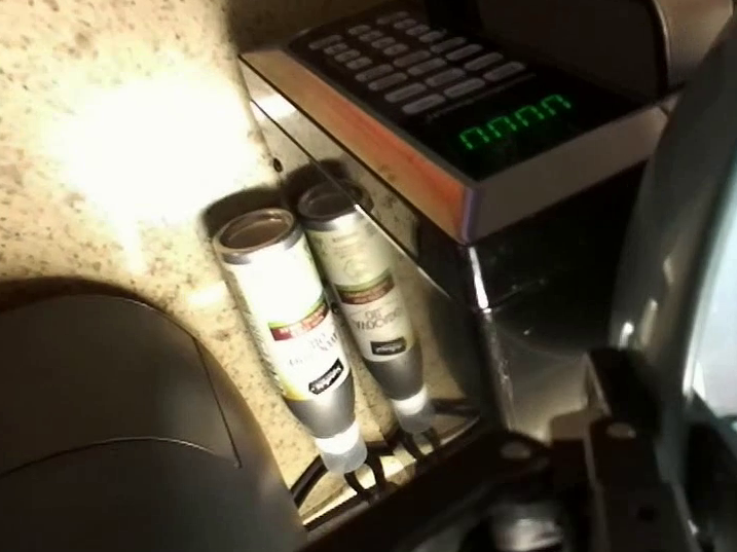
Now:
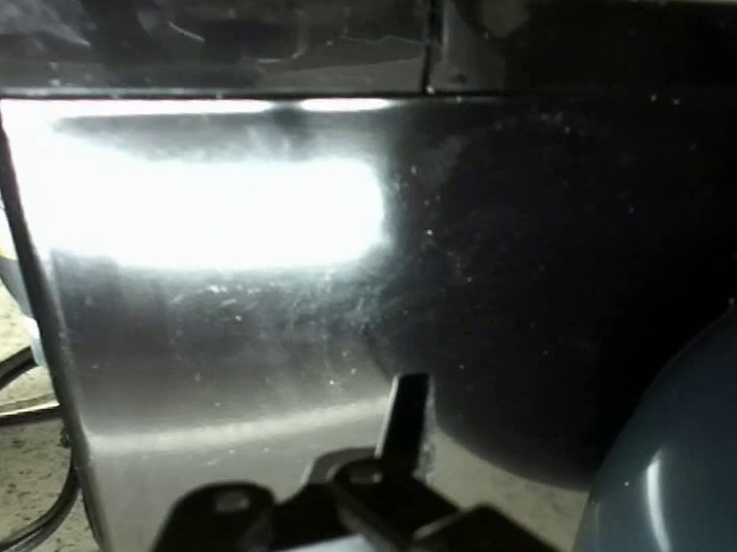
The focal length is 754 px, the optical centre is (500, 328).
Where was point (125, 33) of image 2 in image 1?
[538, 244]
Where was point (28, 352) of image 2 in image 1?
[313, 466]
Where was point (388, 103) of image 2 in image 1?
hidden
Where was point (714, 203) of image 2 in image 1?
out of view
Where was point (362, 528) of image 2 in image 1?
on the gripper
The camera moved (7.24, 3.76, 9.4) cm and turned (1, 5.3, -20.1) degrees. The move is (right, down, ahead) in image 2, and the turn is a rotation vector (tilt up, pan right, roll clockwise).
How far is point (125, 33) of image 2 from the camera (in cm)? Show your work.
Same point in image 1: (538, 244)
Lens distortion: small
Without the rotation = (538, 244) rotated by (-1, -5.3, 20.1) degrees = (494, 263)
Shift in x = 494 - 125 = 369 px
Pixels from centre = 494 - 500 = -6 px
Depth = (focal length * move right - pixels from centre * move ahead) / shift = (754 * 7.24 - (-6) * 9.4) / 369 = (5458.96 - (-56.4)) / 369 = 5515.36 / 369 = 14.9 cm
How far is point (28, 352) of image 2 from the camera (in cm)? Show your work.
Same point in image 1: (313, 466)
Lens distortion: small
Without the rotation = (313, 466) rotated by (-1, -5.3, 20.1) degrees = (198, 396)
Shift in x = 198 - 28 = 170 px
Pixels from centre = 198 - 500 = -302 px
Depth = (focal length * move right - pixels from centre * move ahead) / shift = (754 * 7.24 - (-302) * 9.4) / 170 = (5458.96 - (-2838.8)) / 170 = 8297.76 / 170 = 48.8 cm
